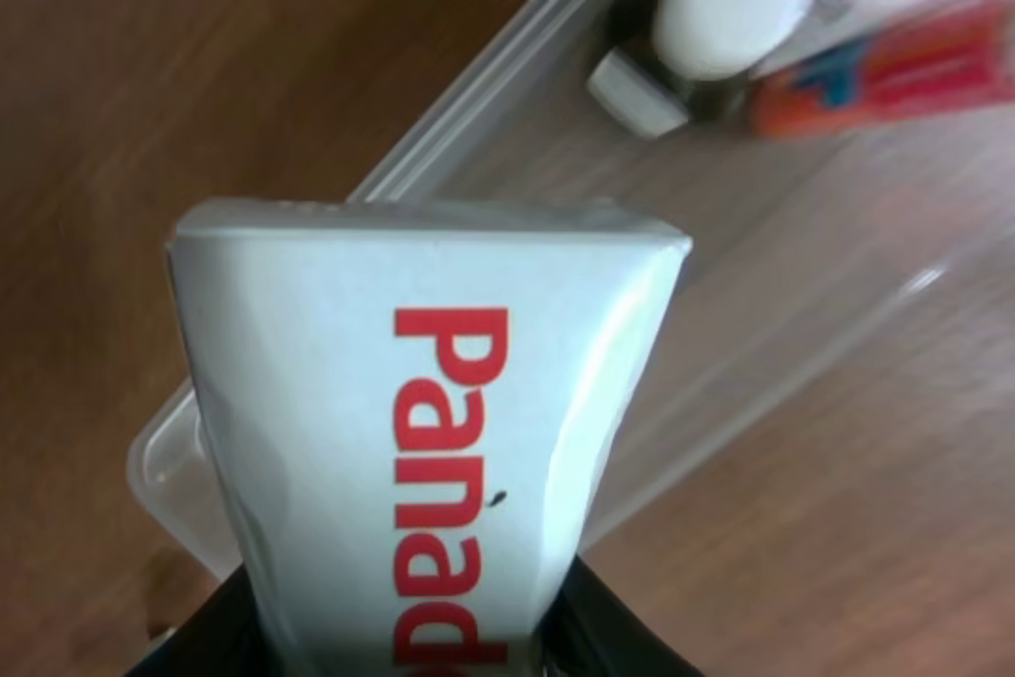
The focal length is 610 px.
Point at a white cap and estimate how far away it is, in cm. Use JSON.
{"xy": [715, 34], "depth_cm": 14.6}
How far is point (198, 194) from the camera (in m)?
0.29
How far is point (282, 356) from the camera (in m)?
0.06
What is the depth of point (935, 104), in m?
0.16
